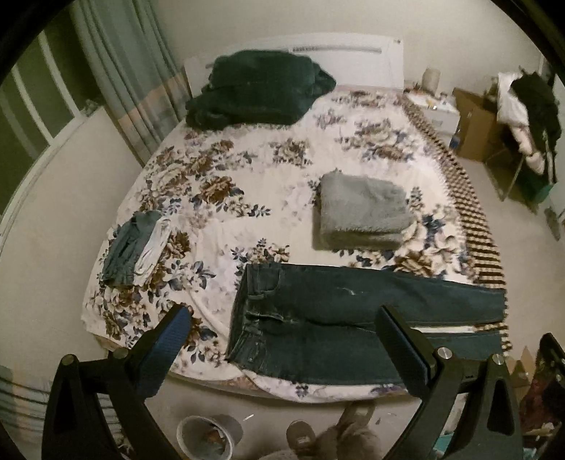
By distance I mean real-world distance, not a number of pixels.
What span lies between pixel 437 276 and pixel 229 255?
682mm

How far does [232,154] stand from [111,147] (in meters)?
0.918

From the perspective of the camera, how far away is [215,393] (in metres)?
0.823

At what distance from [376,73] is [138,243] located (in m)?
1.932

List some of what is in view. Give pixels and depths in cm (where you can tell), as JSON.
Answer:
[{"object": "folded grey towel", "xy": [364, 212], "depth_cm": 62.2}, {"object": "bed", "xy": [245, 197], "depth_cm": 85.3}, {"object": "bin", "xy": [208, 440]}, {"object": "dark green blanket", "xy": [255, 92], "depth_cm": 113.4}]

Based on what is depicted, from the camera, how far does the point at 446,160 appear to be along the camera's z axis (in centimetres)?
82.0

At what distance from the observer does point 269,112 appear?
43.83 inches

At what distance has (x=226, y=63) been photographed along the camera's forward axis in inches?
46.23

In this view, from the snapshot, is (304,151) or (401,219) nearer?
(401,219)

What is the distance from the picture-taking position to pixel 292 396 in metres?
0.481

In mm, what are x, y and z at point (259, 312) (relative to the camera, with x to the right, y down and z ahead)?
(-65, 228, 588)

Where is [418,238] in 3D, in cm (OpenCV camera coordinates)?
(45.1, 2.3, 64.1)

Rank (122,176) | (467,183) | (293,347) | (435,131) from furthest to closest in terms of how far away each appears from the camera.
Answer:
(122,176)
(435,131)
(467,183)
(293,347)

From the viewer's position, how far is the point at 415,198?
2.391 feet

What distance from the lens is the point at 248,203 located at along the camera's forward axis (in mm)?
834

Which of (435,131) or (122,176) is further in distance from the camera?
(122,176)

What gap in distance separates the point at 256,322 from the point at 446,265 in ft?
2.035

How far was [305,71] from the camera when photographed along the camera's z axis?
124.2 cm
